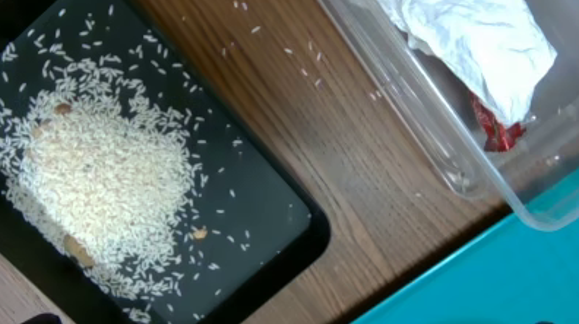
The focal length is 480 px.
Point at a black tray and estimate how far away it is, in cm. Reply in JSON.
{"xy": [271, 210], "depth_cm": 37.3}
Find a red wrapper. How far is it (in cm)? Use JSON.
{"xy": [502, 136], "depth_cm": 33.1}
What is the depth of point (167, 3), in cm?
34.3
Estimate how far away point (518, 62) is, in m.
0.31
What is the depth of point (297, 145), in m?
0.37
